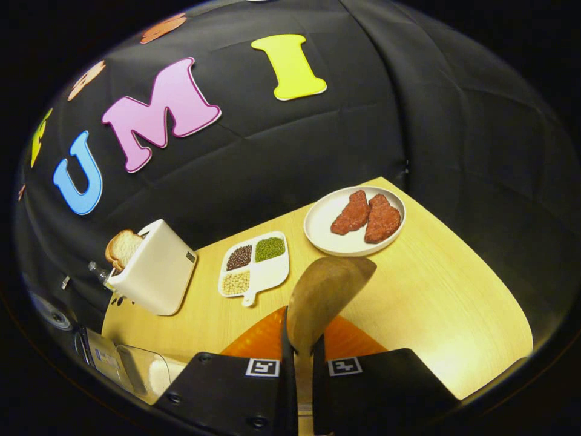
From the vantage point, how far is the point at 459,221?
562 millimetres

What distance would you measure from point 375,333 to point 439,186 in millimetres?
680

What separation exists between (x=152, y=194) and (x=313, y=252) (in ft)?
1.765

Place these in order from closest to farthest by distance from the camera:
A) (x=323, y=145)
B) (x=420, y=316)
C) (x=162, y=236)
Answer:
(x=420, y=316) < (x=162, y=236) < (x=323, y=145)

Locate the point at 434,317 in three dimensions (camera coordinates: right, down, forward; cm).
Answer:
(18.7, 14.7, 16.7)

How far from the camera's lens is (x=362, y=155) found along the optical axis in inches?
24.20

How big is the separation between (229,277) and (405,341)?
34.9 centimetres

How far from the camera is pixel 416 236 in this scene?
0.288 m

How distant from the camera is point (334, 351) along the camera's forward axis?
0.075 meters

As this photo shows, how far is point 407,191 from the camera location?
29.24 inches

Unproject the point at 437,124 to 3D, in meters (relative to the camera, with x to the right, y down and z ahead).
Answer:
(0.489, -0.368, 0.437)

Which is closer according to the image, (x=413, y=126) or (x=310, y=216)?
(x=310, y=216)

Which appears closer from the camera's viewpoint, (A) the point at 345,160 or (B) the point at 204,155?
(B) the point at 204,155

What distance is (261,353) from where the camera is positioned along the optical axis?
74 mm

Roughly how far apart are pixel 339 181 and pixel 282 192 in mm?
205

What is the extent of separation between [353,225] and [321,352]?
12.03 inches

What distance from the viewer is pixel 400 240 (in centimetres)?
29.8

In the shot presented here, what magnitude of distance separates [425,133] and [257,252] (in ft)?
2.291

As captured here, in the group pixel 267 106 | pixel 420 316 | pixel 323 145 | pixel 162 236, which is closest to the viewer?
pixel 420 316

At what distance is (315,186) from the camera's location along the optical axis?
25.05 inches

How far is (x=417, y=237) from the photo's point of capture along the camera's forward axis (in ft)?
0.932

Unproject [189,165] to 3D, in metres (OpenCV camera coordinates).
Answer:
(-0.301, -0.176, 0.500)

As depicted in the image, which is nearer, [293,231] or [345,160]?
[293,231]
